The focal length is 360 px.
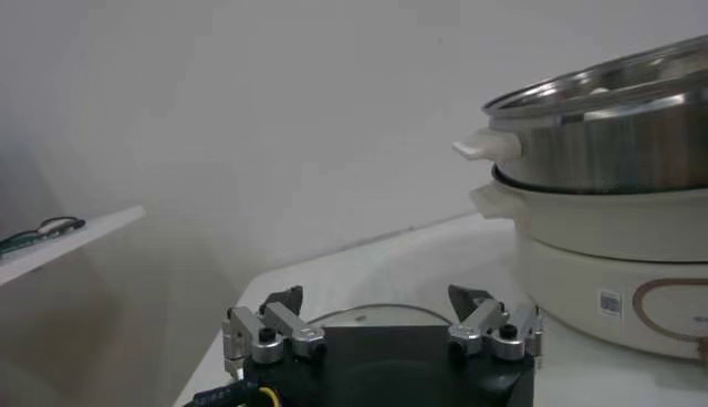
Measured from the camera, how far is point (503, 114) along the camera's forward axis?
0.318m

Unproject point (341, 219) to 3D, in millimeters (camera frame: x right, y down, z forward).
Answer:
(-32, 25, 715)

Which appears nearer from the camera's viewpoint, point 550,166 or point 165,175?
point 550,166

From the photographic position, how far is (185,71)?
2.103ft

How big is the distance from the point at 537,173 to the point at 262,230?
54.3cm

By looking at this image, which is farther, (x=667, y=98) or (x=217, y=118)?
(x=217, y=118)

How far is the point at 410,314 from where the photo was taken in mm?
452

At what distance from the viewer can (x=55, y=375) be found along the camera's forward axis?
821 mm

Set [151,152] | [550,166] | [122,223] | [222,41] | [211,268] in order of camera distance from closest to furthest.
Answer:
1. [550,166]
2. [122,223]
3. [222,41]
4. [151,152]
5. [211,268]

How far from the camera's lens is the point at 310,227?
2.361ft

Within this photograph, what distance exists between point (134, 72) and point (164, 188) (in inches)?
8.40

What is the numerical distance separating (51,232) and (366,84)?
0.550 metres

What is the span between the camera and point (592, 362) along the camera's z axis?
30.8 centimetres

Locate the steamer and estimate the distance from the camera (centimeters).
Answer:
(620, 155), 24.5 centimeters

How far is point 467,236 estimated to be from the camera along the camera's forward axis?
0.621m

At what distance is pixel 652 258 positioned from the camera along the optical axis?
259 mm

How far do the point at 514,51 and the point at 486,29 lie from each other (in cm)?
6.4

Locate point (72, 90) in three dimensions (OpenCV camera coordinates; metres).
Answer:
(-0.516, -0.211, 0.651)
